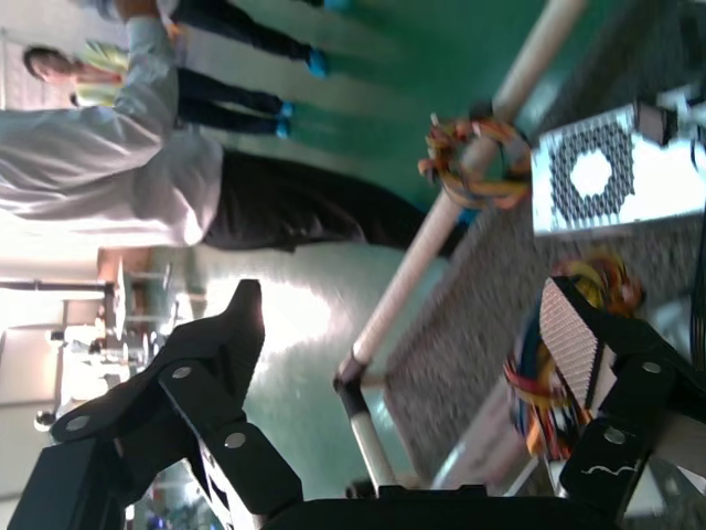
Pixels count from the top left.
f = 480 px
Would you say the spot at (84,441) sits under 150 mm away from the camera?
Yes.
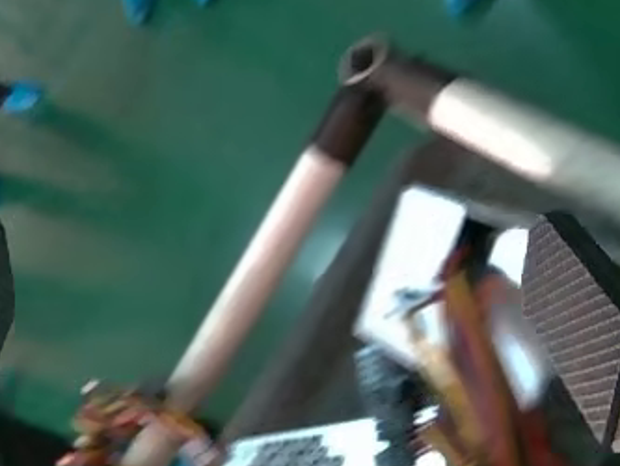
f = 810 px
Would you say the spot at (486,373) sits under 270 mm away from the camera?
No.
